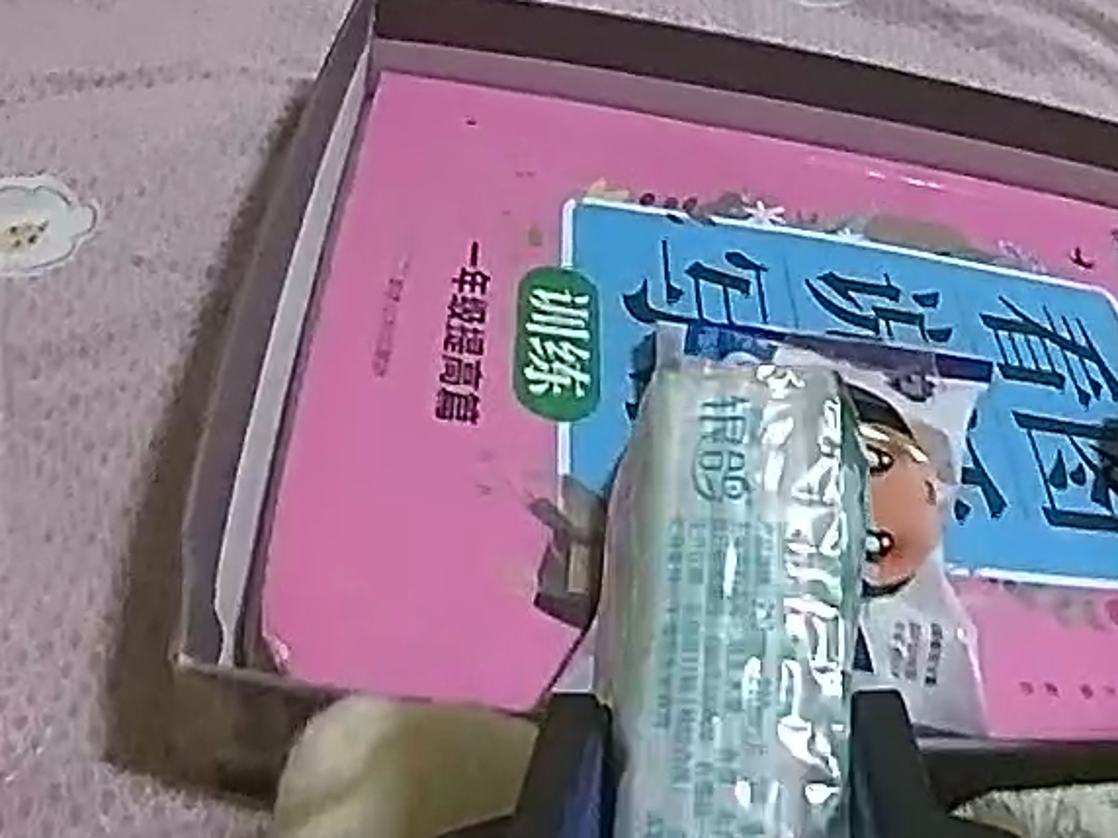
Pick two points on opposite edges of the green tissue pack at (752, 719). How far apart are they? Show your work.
Real size ≈ 2.2 cm
Endpoints: (611, 717), (849, 721)
Apparent size = √((849 - 611)² + (721 - 717)²) = 238 px
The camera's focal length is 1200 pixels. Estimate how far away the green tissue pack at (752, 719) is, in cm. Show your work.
Distance = focal length × real size / apparent size = 1200 × 2.2 / 238 = 11.1 cm
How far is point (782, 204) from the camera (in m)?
0.341
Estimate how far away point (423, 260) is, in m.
0.282
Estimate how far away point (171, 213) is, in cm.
27.0
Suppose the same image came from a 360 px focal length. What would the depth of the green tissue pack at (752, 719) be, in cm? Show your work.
Distance = focal length × real size / apparent size = 360 × 2.2 / 238 = 3.3 cm
